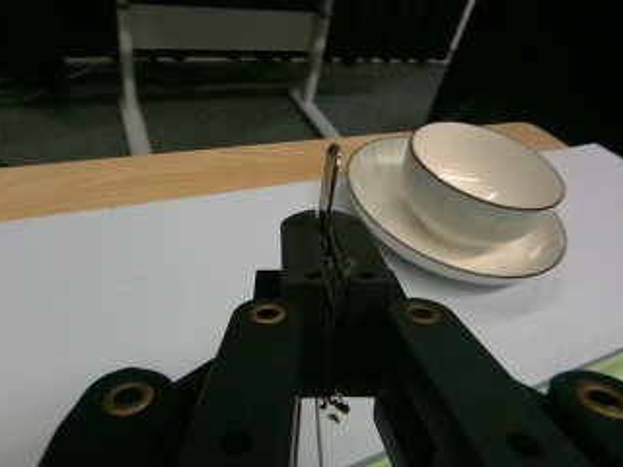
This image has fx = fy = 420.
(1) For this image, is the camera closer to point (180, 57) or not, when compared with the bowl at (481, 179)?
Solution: no
